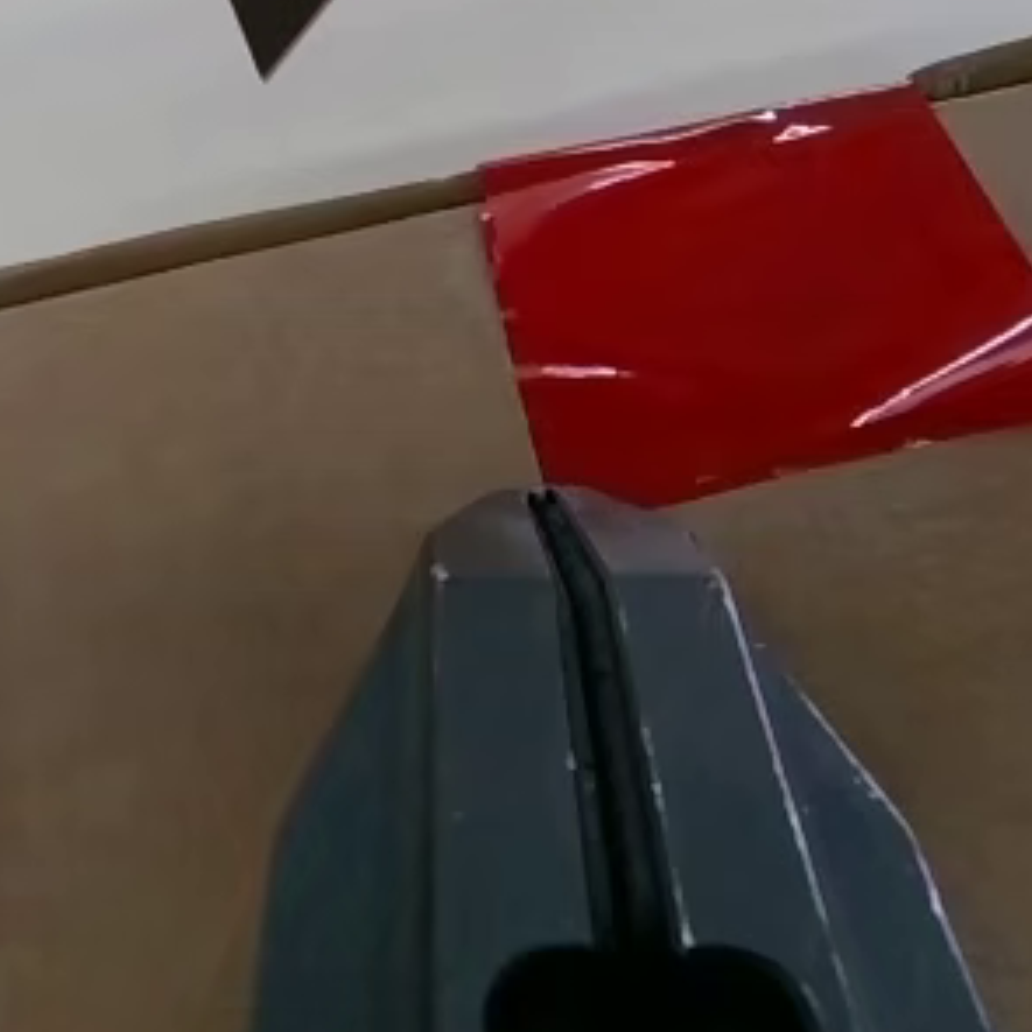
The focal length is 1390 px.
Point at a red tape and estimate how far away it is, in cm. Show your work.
Location: (781, 292)
Edge pixels: (510, 349), (1021, 245)
Apparent span = √((1021 − 510)² + (349 − 245)²) = 521 px
Actual span ≈ 4.5 cm
Distance = focal length × actual span ÷ apparent span = 1390 × 4.5 ÷ 521 = 12.0 cm
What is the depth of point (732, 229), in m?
0.125
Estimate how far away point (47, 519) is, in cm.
11.2
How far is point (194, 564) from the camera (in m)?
0.107
